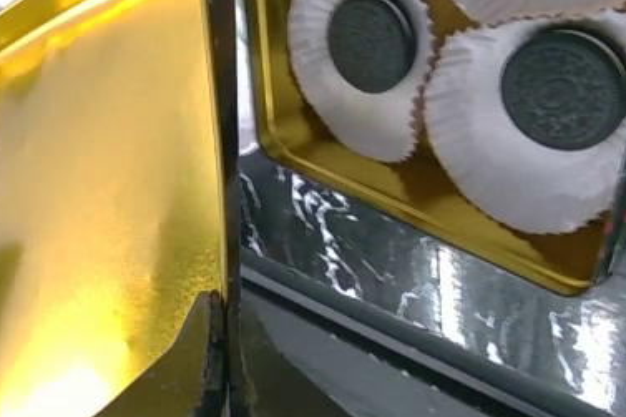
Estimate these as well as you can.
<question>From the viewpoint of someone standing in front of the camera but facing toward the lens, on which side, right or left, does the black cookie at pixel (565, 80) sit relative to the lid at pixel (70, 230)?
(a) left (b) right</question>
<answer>(a)</answer>
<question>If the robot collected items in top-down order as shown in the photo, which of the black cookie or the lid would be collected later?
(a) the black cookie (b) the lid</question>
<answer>(b)</answer>
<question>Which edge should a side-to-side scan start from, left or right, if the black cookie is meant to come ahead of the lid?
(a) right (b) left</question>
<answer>(a)</answer>
